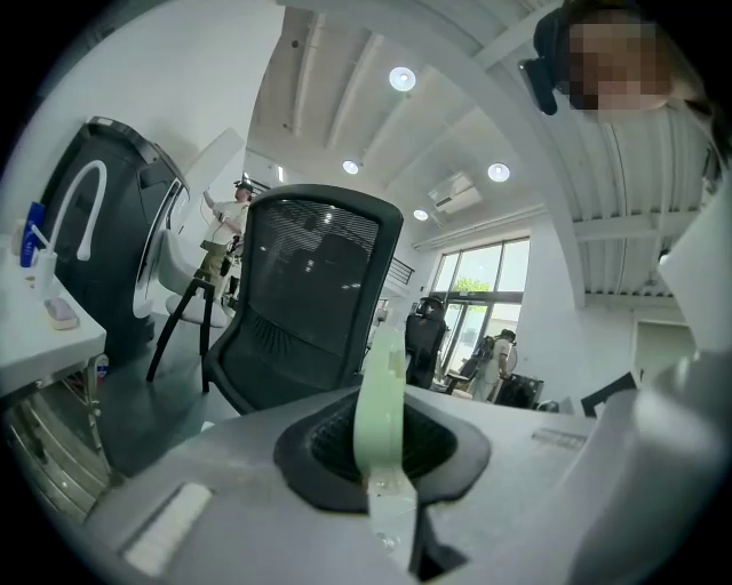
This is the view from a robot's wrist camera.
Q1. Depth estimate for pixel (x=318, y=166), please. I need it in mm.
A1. ~4914 mm.

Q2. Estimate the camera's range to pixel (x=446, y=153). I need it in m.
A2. ~3.612 m.

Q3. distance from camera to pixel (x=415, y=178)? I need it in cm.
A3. ~482.3 cm.

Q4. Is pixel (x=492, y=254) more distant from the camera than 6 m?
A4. No.

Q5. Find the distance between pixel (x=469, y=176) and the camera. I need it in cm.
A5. ~363.6 cm.

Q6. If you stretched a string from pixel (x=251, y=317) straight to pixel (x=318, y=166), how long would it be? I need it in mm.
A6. ~6527 mm.

